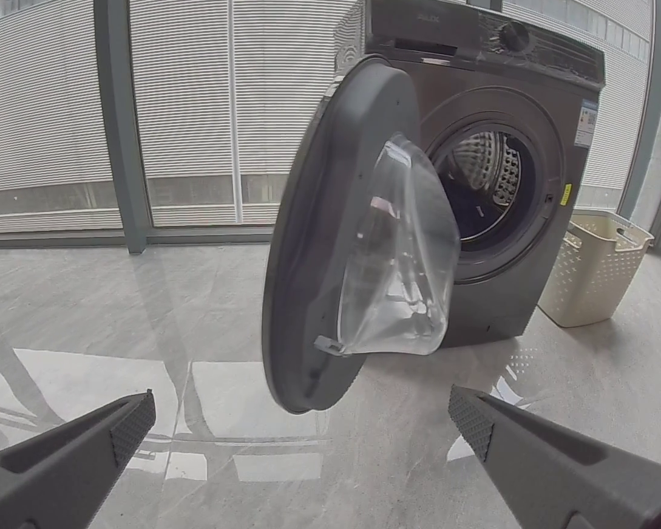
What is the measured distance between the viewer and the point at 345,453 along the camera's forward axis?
0.61 meters

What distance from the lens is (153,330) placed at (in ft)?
2.81

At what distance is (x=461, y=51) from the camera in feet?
1.56

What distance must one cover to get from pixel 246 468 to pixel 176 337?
45.2cm

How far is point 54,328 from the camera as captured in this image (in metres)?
0.78

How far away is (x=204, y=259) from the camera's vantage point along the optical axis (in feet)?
4.07

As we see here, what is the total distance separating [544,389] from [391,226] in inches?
32.05

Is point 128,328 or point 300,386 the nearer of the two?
point 300,386

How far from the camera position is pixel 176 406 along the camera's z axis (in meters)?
0.66

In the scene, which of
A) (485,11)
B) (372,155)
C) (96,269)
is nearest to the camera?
(372,155)

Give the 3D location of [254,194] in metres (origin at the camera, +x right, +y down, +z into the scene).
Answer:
(-0.340, -0.311, 1.353)

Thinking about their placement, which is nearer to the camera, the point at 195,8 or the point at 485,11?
the point at 485,11

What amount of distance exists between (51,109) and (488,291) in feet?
5.93

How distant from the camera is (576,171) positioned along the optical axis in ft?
2.11

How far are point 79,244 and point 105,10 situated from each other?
105.7 centimetres

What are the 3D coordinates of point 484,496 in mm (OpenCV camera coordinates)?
(319, 471, 532)

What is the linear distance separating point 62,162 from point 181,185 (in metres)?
0.61

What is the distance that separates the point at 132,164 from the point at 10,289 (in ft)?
2.46

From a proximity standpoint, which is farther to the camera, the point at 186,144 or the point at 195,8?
the point at 186,144

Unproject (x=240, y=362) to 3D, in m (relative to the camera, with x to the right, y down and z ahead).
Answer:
(-0.236, 0.266, 0.801)

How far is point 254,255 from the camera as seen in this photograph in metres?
1.28

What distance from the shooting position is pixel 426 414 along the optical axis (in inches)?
27.92

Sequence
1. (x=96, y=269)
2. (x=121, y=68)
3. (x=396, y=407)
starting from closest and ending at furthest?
(x=396, y=407)
(x=121, y=68)
(x=96, y=269)
